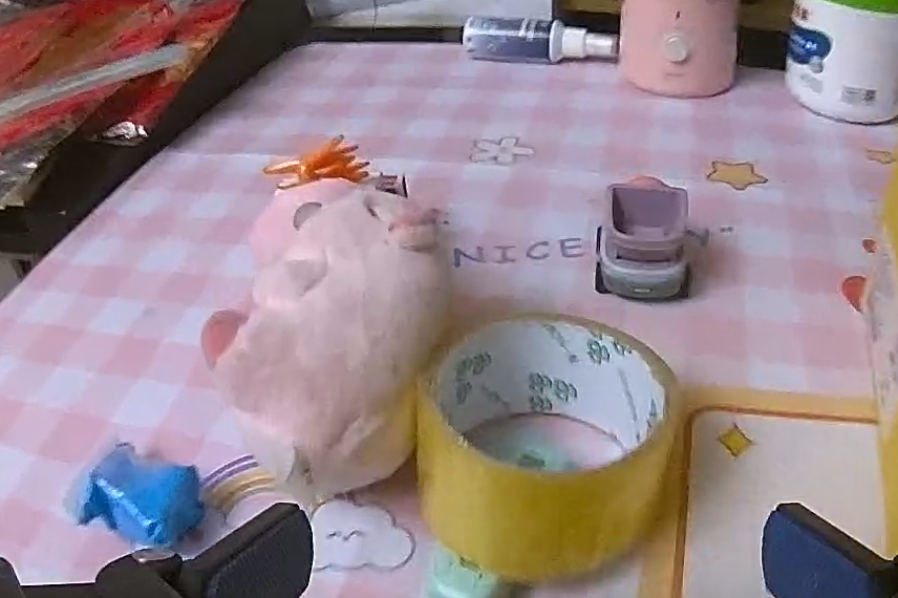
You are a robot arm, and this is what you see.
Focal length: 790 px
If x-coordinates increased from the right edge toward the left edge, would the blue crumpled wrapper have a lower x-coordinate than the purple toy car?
No

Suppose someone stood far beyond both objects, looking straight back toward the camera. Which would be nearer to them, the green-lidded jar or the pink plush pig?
The green-lidded jar

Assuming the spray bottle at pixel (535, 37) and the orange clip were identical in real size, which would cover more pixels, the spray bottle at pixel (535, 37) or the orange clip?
The orange clip

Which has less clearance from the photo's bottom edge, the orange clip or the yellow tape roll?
The yellow tape roll

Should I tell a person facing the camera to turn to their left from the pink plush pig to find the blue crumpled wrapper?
No

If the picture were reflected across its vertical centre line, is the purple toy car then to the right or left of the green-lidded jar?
Right

